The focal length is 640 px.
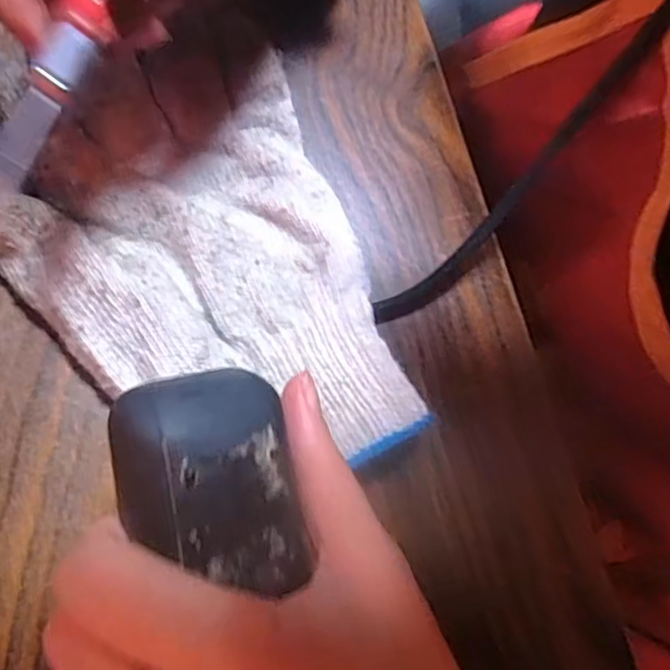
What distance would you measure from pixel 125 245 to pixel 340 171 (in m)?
0.091

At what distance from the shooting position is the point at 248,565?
0.148 metres

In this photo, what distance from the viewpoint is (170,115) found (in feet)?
0.749

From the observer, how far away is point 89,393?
207 millimetres

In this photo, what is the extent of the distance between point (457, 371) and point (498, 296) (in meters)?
0.035

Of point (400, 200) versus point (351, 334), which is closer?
point (351, 334)

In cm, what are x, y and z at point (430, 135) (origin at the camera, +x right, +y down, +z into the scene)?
(3.6, -8.1, 26.9)

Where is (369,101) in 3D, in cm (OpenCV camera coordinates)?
(1.2, -9.7, 26.9)

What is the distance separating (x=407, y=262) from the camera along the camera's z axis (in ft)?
0.823

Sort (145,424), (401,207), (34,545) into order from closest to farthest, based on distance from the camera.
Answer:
(145,424)
(34,545)
(401,207)

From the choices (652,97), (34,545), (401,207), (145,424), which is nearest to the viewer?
(145,424)

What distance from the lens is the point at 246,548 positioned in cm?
14.8

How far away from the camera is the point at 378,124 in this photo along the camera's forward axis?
0.266m

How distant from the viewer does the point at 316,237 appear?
0.735 feet

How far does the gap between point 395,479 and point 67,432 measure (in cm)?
11.0

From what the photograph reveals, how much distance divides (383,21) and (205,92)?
0.315 feet

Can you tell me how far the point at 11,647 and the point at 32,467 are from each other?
0.172 ft

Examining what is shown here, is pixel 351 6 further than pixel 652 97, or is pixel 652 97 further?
pixel 351 6

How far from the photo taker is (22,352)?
0.204m

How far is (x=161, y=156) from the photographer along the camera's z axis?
0.225 m

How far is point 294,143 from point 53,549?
0.548 feet

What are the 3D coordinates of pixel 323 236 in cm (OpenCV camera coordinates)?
(-0.6, -3.4, 22.4)
